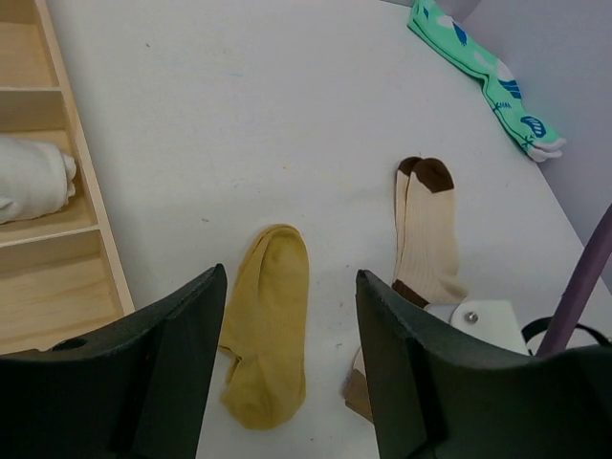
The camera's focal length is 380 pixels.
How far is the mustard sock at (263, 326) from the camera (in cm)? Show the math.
True span ≈ 15.6 cm
Edges: (260, 429), (266, 229)
Span in the image = sqrt((266 - 260)^2 + (429 - 229)^2) = 200 px
Distance from the camera = focal length * true span / span in the image = 380 * 15.6 / 200 = 29.6 cm
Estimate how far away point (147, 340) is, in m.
0.079
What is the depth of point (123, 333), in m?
0.083
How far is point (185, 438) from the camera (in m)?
0.103
